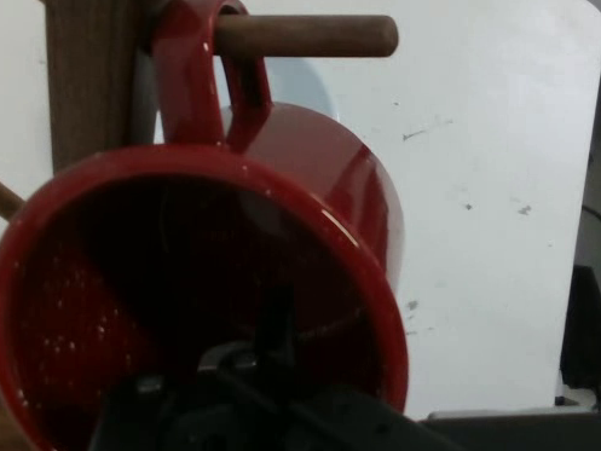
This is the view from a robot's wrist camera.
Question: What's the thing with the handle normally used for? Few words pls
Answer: Drinking hot drinks

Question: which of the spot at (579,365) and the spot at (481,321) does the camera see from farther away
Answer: spot at (579,365)

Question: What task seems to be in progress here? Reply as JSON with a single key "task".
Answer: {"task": "hanging a mug on a rack or taking it off"}

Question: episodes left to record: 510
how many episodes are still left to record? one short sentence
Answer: There are 510 episodes left to record.

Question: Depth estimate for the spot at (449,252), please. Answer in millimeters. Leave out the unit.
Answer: 509

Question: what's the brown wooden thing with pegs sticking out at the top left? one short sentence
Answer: It looks like a wooden mug tree.

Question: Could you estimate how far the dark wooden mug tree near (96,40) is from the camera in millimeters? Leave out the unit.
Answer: 174

